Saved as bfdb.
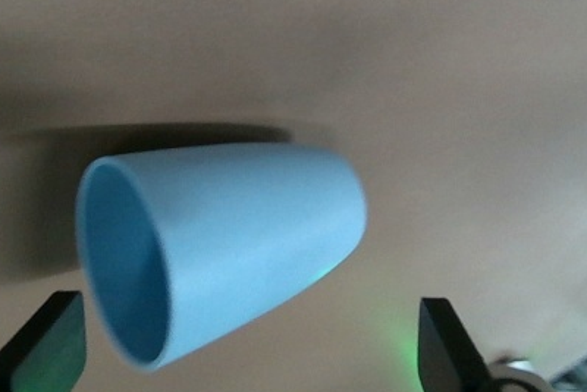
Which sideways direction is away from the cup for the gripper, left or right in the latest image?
Right.
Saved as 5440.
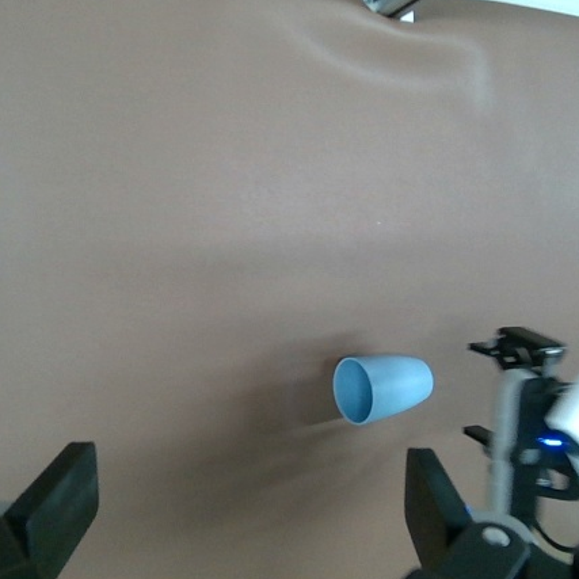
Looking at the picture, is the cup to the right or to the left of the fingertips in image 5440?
Right.
